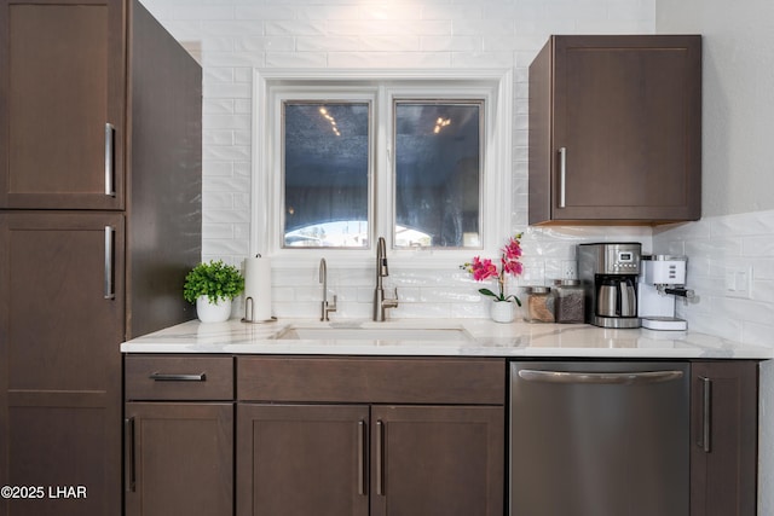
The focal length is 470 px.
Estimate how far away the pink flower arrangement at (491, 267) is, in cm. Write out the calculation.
Endpoints: (517, 233), (517, 306)
Real span ≈ 33.9 cm
Span in the image = 306 - 233 = 73 px
Depth = focal length * real span / span in the image = 470 * 33.9 / 73 = 218.3 cm
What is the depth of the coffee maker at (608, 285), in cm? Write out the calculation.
Endpoints: (608, 242), (608, 328)
Real span ≈ 36.1 cm
Span in the image = 328 - 242 = 86 px
Depth = focal length * real span / span in the image = 470 * 36.1 / 86 = 197.3 cm
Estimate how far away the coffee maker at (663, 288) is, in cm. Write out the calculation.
Endpoints: (666, 254), (666, 331)
Real span ≈ 31.9 cm
Span in the image = 331 - 254 = 77 px
Depth = focal length * real span / span in the image = 470 * 31.9 / 77 = 194.7 cm
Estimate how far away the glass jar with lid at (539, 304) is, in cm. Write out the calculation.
Endpoints: (539, 285), (539, 322)
Real span ≈ 16.8 cm
Span in the image = 322 - 285 = 37 px
Depth = focal length * real span / span in the image = 470 * 16.8 / 37 = 213.4 cm
